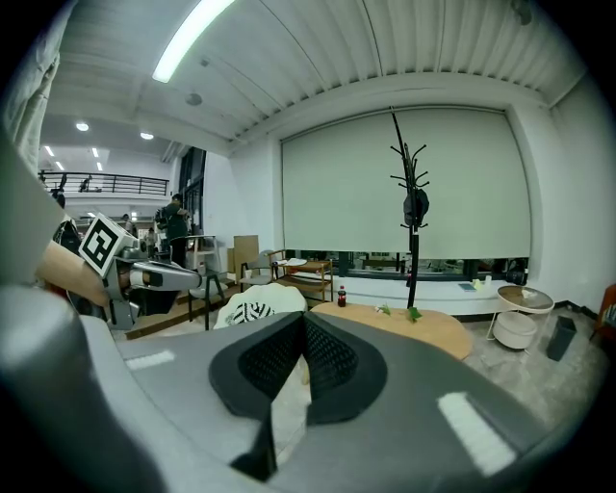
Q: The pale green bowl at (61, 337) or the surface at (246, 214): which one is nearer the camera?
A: not in view
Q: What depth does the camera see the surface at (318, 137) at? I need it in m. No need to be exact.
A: 1.8
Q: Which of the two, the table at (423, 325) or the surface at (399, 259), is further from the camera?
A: surface at (399, 259)
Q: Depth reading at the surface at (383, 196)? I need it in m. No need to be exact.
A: 1.5
